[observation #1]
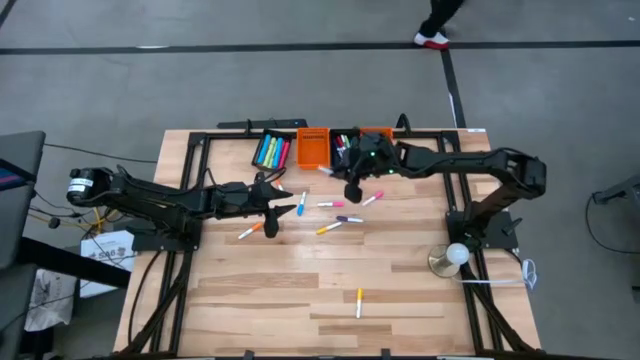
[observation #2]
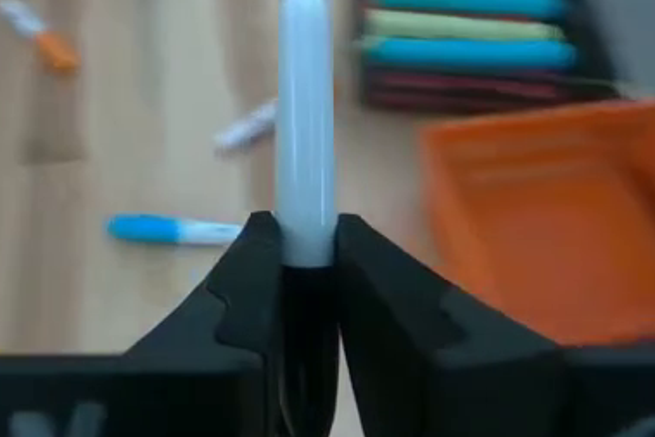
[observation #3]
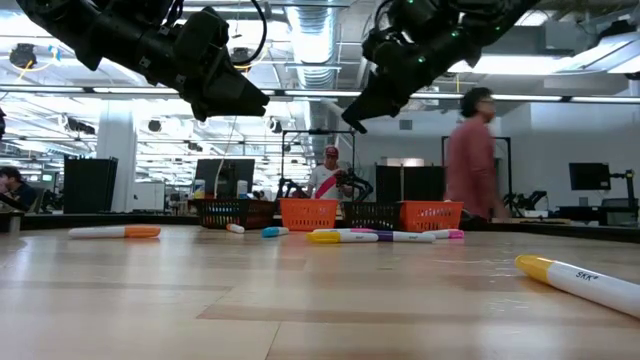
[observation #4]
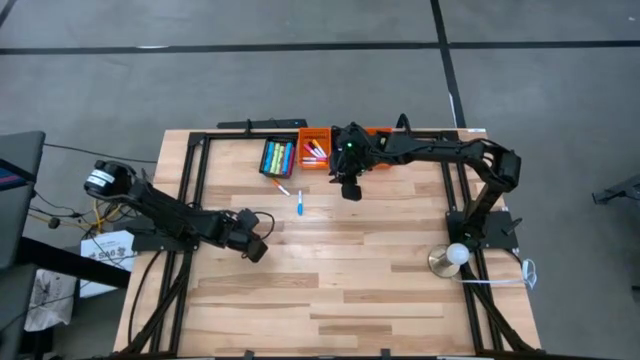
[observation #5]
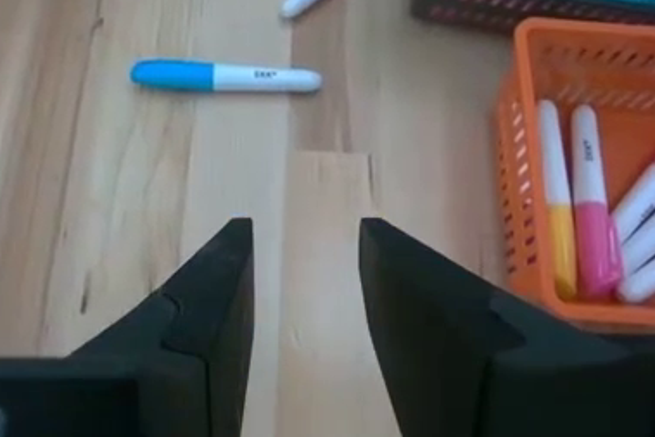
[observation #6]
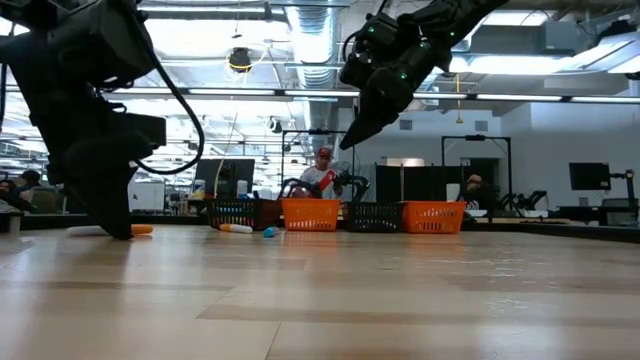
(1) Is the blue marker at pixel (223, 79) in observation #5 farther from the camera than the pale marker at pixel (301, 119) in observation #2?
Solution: Yes
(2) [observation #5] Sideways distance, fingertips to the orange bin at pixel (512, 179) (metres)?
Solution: 0.097 meters right
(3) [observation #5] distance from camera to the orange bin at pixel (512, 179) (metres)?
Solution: 0.233 meters
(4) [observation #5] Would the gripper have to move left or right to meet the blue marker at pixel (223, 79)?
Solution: Left
